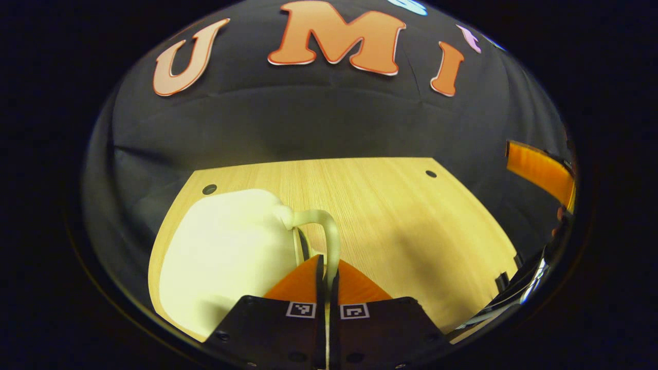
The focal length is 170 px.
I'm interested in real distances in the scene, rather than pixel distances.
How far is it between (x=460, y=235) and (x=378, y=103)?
0.560 meters

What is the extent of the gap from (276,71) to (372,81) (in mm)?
290

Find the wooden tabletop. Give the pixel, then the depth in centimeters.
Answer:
(411, 216), 44.5 centimeters

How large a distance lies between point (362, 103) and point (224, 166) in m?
0.579

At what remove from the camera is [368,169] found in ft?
2.021

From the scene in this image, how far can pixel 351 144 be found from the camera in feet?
1.986

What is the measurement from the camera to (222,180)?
0.533 metres

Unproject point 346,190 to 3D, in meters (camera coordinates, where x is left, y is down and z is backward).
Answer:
(-0.057, 0.007, -0.524)

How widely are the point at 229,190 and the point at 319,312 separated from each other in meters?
0.561

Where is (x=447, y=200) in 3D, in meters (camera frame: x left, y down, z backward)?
(-0.443, 0.052, -0.498)

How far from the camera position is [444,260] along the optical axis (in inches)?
12.34

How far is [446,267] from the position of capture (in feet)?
0.967

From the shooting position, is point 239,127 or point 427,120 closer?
point 239,127

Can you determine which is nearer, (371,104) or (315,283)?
(315,283)

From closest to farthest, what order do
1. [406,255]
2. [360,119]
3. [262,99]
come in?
[406,255] → [262,99] → [360,119]

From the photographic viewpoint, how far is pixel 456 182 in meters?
0.588

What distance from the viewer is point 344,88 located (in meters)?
0.411

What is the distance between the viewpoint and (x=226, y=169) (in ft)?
1.912
